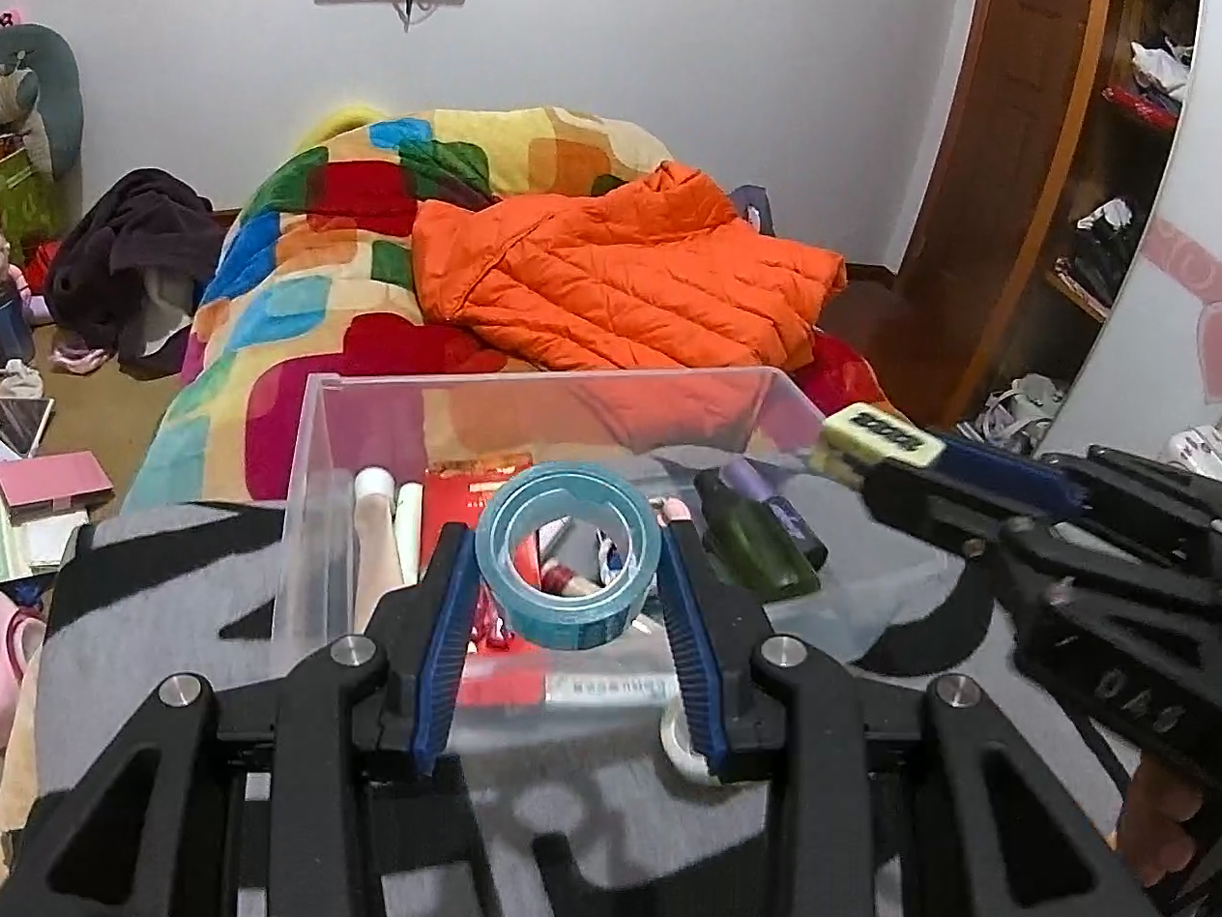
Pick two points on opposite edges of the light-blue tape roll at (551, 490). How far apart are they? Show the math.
Physical size: about 4.1 cm
Edges: (568, 463), (568, 649)
Apparent size = 649 - 463 = 186 px
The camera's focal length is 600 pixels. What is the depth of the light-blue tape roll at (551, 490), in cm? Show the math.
Depth = focal length * physical size / apparent size = 600 * 4.1 / 186 = 13.2 cm
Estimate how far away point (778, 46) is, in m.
1.666
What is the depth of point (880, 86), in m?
1.835
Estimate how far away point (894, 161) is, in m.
2.061
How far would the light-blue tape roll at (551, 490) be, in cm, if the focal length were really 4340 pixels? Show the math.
Depth = focal length * physical size / apparent size = 4340 * 4.1 / 186 = 95.7 cm
